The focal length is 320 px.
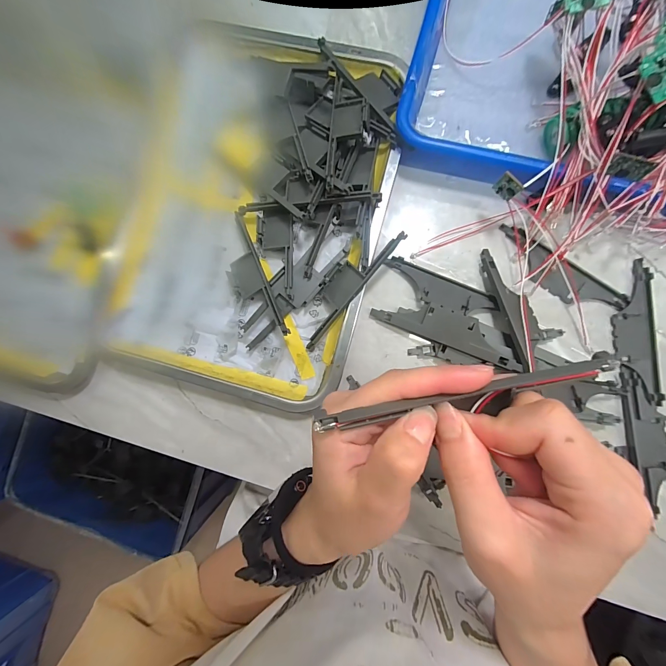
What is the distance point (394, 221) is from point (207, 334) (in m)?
0.221

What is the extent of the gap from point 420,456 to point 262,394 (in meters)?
0.202

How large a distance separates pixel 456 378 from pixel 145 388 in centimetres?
32.2

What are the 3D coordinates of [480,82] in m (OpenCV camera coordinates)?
(0.138, -0.235, 0.297)

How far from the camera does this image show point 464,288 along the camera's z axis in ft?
0.998

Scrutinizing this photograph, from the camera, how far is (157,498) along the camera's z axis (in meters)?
0.850

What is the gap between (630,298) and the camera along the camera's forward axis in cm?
28.4

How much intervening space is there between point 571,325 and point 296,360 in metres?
0.261

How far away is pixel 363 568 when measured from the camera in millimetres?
234

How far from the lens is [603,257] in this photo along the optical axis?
0.294 metres

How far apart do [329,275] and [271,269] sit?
0.059m

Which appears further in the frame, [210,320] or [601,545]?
[210,320]

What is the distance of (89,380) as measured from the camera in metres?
0.340

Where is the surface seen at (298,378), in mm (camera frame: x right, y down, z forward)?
(-35, 45, 316)

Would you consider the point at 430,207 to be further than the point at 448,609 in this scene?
Yes

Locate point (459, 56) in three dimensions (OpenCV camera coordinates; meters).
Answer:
(0.119, -0.261, 0.299)

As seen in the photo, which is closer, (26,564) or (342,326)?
(342,326)

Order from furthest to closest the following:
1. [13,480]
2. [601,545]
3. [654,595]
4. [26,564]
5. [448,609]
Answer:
[26,564] > [13,480] > [654,595] > [448,609] > [601,545]

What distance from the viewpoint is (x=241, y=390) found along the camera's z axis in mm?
304

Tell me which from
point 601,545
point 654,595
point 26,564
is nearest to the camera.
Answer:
point 601,545

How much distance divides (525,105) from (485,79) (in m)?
0.045

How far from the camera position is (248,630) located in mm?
198

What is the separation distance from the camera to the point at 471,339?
0.279 meters
